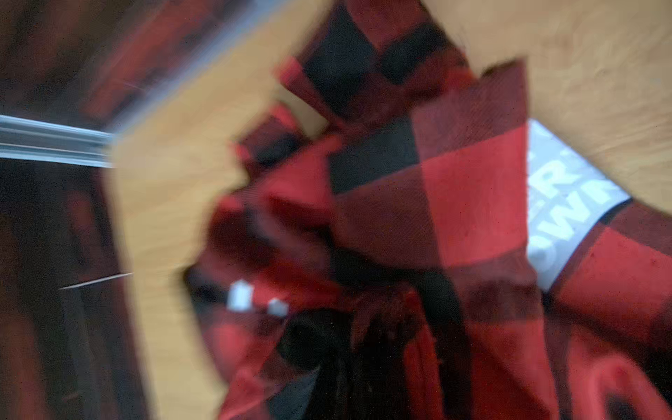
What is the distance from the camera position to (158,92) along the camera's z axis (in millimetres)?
250

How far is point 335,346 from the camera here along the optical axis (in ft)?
0.27

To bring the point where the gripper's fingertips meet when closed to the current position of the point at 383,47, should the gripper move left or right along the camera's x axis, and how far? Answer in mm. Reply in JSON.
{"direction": "right", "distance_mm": 24}

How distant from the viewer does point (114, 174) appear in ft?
1.00

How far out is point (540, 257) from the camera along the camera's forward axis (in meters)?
0.11

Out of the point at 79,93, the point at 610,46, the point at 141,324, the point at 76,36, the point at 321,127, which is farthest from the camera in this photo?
the point at 141,324

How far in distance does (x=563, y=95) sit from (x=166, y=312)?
1.278 feet

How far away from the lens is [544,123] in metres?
0.12

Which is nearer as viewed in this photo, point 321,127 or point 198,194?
point 321,127

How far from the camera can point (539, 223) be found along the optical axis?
0.377 ft

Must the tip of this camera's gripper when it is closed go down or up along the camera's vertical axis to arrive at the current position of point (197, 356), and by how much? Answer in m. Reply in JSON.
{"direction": "down", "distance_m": 0.098}

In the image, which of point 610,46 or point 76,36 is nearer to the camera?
point 610,46

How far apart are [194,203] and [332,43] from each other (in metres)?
0.20

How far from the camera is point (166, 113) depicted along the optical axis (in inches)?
9.70

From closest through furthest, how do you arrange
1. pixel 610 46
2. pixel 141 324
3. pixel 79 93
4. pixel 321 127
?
pixel 610 46
pixel 321 127
pixel 79 93
pixel 141 324

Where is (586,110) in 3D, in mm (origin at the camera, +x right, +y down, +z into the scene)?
(115, -44, 110)

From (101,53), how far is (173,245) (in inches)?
7.05

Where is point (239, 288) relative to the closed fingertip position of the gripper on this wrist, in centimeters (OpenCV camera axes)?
(-5.3, -1.2, 3.1)

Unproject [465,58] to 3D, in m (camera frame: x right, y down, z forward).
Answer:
(0.066, -0.076, 0.126)

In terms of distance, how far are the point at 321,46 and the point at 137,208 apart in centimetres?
29.3

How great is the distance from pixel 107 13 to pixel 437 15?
244 mm

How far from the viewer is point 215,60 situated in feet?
0.69

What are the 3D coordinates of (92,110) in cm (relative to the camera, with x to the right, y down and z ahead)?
(-30.0, -11.3, 28.3)

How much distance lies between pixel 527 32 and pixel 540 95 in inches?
1.19

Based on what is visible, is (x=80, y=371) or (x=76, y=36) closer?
(x=76, y=36)

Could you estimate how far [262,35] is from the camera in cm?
18.6

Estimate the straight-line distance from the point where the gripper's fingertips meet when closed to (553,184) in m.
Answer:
0.12
